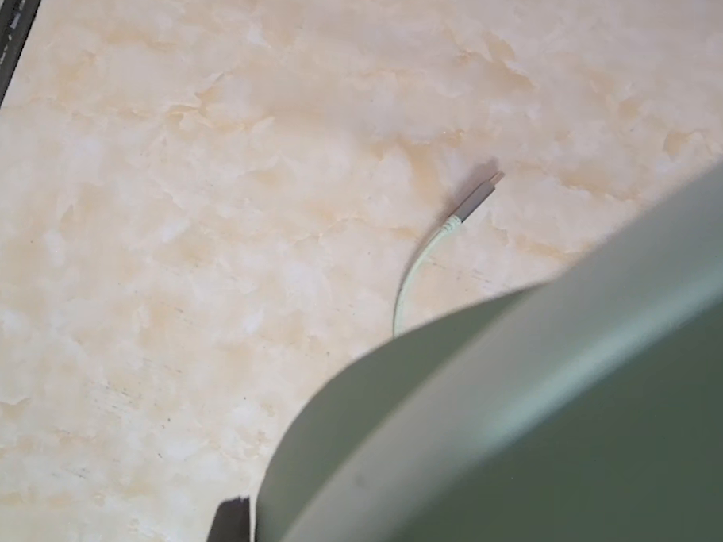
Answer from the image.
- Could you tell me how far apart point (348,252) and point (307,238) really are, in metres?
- 0.030 metres
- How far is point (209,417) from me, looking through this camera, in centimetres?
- 36.0 centimetres
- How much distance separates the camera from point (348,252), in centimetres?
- 38.0 centimetres
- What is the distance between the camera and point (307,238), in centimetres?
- 37.6 centimetres
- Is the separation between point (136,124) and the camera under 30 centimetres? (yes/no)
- No
